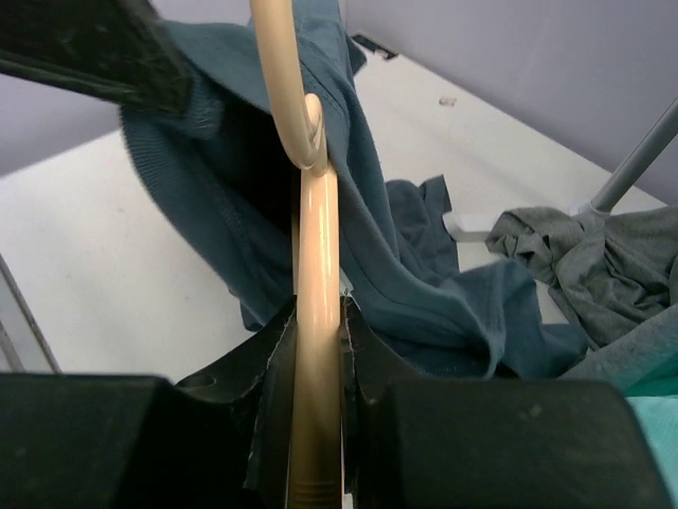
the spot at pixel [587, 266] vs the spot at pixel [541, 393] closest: The spot at pixel [541, 393].
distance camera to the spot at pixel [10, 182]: 0.542 metres.
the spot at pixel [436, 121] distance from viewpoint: 0.653 metres.
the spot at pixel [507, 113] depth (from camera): 0.686 metres.
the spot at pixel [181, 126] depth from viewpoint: 0.114 metres.
